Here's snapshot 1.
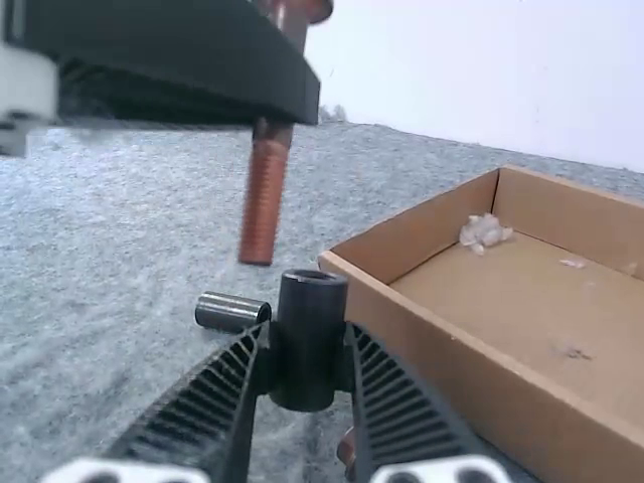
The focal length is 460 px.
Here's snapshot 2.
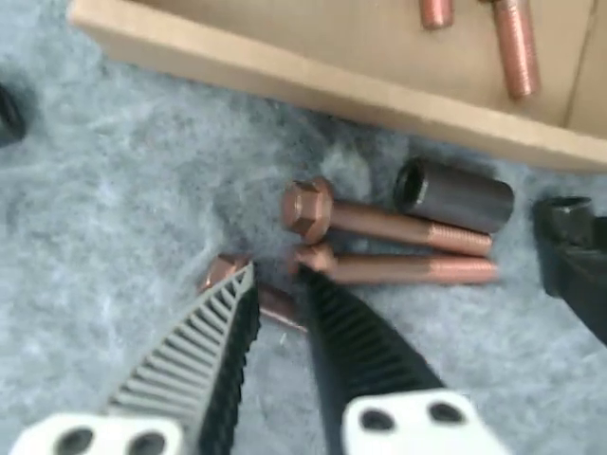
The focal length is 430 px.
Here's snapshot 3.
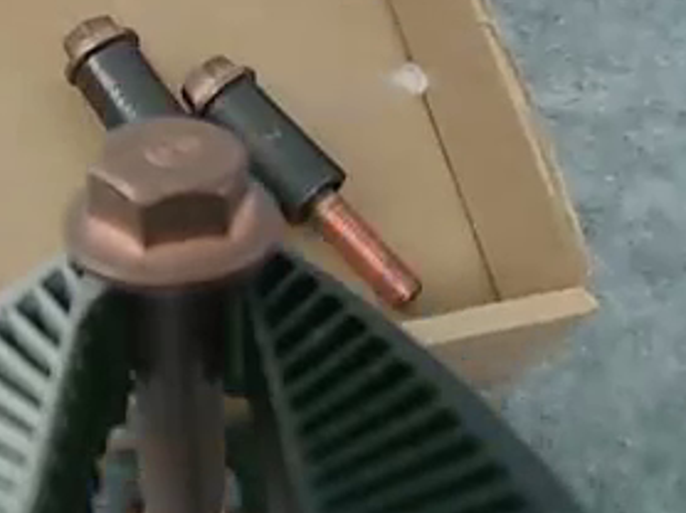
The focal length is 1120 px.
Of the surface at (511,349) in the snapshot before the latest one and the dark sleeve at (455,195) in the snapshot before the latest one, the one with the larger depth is the surface at (511,349) in the snapshot before the latest one.
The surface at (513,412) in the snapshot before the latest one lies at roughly 6 inches from the camera.
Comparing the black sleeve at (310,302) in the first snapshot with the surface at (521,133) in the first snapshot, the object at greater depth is the surface at (521,133) in the first snapshot.
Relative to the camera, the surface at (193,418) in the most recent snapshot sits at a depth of 5 inches.
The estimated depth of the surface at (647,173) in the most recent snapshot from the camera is 10 inches.
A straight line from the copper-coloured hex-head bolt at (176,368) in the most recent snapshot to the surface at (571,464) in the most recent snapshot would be 5 inches long.
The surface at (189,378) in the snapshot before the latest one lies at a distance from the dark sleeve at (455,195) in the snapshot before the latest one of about 3 inches.
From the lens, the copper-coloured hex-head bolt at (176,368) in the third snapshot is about 5 inches away.
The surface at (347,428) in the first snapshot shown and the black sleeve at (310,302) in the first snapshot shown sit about 3 inches from each other.
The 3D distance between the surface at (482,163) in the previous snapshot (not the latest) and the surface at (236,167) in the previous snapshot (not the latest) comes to 3 inches.
